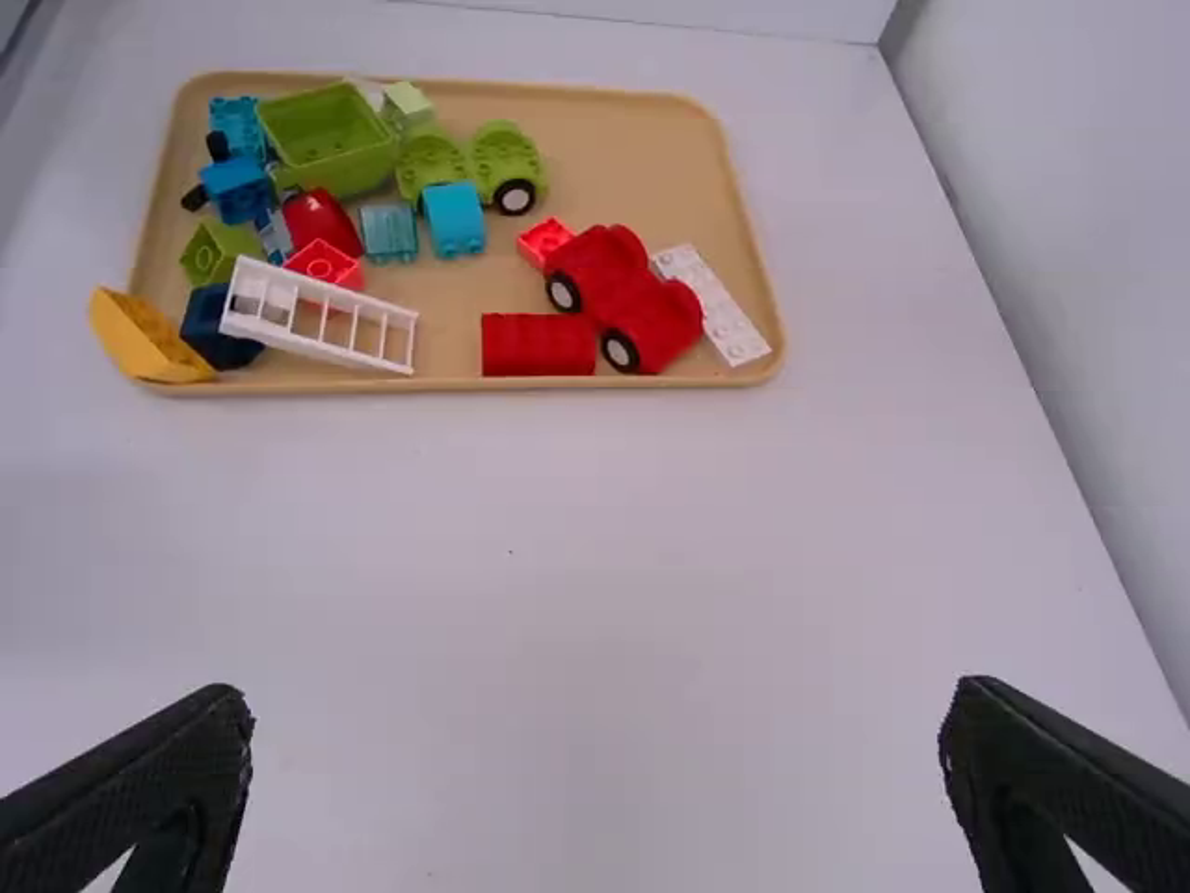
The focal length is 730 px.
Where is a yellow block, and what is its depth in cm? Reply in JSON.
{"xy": [151, 339], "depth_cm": 35.5}
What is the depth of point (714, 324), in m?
0.449
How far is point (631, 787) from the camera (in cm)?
32.2
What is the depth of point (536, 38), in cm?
59.3
